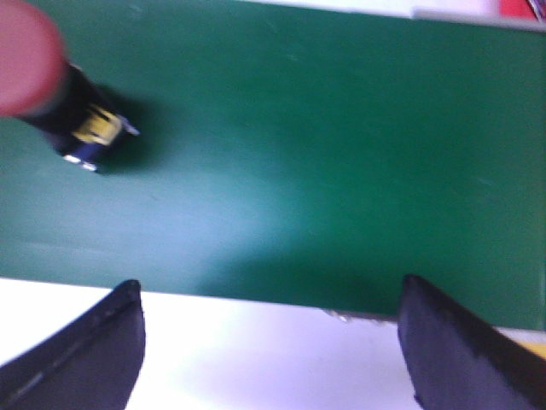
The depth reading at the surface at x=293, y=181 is 206 millimetres.
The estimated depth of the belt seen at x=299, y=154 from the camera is 208 millimetres.
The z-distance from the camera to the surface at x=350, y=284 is 200 millimetres.
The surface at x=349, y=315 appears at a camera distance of 199 millimetres.
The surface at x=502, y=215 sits 208 millimetres from the camera.
